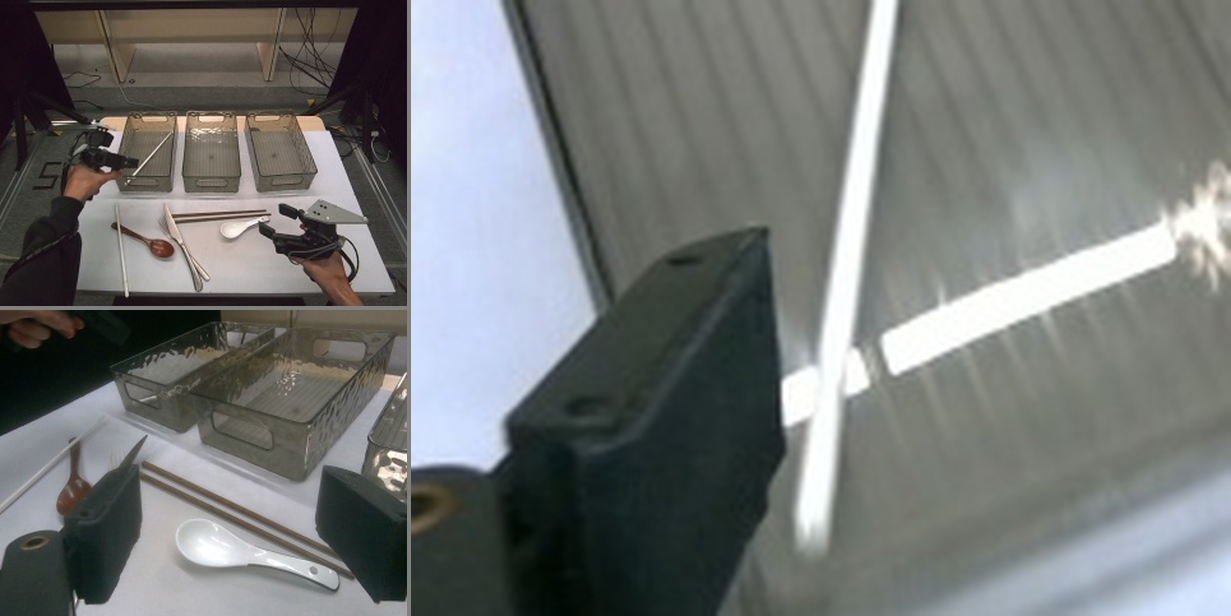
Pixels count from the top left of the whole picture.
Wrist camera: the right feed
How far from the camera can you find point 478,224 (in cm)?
24.0

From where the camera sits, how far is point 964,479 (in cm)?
21.9

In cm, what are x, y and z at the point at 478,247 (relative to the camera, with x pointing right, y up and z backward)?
(-7.4, 1.4, -23.9)

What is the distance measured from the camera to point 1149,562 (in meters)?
0.213

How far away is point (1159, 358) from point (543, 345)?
13.7cm

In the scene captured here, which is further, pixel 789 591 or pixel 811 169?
pixel 811 169

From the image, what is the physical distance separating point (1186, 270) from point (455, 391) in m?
0.164

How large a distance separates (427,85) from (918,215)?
4.66 inches

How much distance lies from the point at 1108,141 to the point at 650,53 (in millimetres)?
113

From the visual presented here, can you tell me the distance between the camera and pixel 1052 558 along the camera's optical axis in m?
0.214

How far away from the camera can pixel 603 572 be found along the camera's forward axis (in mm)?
72

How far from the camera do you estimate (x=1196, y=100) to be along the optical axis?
0.241 metres

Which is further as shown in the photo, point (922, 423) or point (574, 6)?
point (574, 6)

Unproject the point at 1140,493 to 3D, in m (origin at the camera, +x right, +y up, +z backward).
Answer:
(0.071, -0.041, -0.217)

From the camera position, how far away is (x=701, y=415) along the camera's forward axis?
8.1 centimetres

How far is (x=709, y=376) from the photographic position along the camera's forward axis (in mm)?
83

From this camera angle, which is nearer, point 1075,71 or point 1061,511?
point 1061,511

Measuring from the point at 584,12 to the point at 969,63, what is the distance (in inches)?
3.70

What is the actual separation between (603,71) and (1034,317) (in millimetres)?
117

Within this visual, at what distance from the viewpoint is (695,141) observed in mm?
242

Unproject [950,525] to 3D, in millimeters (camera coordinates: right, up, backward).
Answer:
(28, -46, -217)
